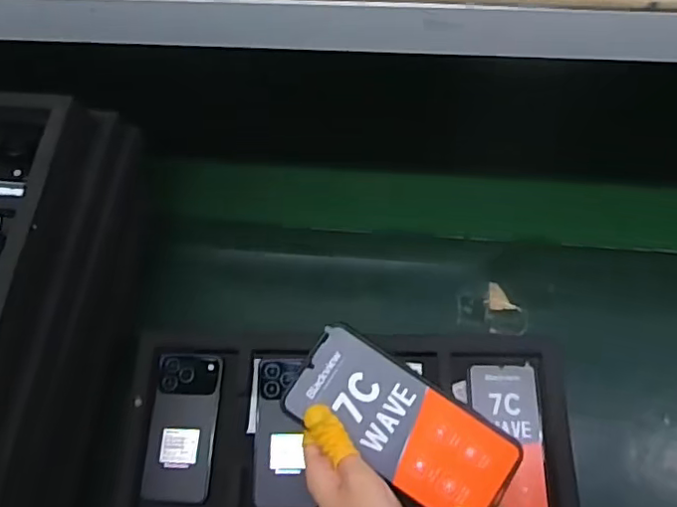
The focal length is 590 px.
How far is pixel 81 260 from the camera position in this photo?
2.043 ft

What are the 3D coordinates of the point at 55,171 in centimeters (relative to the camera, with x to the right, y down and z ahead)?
(-28.7, -8.3, 59.4)

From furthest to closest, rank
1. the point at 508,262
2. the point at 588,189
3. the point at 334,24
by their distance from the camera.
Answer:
1. the point at 588,189
2. the point at 508,262
3. the point at 334,24

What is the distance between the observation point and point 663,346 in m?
0.723

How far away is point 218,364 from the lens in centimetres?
69.5

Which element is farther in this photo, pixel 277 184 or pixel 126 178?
pixel 277 184

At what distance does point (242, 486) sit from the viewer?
0.647 metres

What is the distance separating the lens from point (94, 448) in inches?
27.10

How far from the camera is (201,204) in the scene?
785 millimetres

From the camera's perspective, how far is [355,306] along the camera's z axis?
0.799 meters

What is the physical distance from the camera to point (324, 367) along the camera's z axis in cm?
43.0

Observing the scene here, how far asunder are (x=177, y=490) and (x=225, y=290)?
0.250m

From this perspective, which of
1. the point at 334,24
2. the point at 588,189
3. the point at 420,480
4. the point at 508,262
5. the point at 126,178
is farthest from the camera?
the point at 588,189

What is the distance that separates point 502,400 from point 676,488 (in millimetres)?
224

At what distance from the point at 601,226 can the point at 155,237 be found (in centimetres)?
63.2

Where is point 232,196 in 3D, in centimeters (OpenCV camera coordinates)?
(-14.6, -7.9, 80.6)

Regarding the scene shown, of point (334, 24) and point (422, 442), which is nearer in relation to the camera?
point (422, 442)

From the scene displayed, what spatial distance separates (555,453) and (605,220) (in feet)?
1.258

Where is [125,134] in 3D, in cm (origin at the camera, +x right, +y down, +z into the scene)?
(-25.1, -14.1, 69.1)

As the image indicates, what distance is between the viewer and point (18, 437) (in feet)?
1.785

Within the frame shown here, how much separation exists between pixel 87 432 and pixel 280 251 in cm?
33.1

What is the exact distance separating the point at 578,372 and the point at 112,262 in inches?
22.61

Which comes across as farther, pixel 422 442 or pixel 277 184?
pixel 277 184
